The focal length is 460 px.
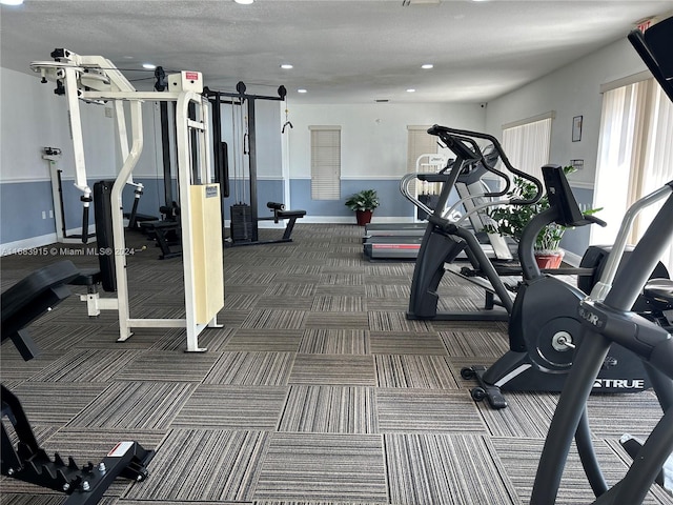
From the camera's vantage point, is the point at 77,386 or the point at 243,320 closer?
the point at 77,386

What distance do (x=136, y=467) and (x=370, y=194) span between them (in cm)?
812

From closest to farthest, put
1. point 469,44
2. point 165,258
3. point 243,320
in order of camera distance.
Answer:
point 243,320
point 469,44
point 165,258

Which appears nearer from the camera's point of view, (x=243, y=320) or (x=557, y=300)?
(x=557, y=300)

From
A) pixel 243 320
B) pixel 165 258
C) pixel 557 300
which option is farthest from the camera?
pixel 165 258

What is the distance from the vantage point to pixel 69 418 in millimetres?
2258

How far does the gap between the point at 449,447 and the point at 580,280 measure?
1802mm

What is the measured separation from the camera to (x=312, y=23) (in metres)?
4.17

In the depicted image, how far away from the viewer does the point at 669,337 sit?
115cm

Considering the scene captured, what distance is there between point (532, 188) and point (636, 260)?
9.87ft

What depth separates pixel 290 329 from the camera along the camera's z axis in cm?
350

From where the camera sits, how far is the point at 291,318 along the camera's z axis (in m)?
3.76

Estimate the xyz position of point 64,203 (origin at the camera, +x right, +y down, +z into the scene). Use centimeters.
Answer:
(-425, -76, 724)

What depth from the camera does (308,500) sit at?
1709mm

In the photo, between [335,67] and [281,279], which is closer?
[281,279]

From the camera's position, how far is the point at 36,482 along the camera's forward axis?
152 cm

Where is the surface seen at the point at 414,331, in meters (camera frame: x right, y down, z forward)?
(0.58, 0.59, 3.45)

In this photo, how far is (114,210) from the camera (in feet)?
9.96

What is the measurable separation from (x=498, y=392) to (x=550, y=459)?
1.08 meters

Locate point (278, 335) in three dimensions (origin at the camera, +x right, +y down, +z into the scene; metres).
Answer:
(-0.43, 0.60, 3.39)

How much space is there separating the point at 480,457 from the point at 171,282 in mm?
3779

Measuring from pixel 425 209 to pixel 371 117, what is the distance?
6301 millimetres

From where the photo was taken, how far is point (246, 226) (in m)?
7.09
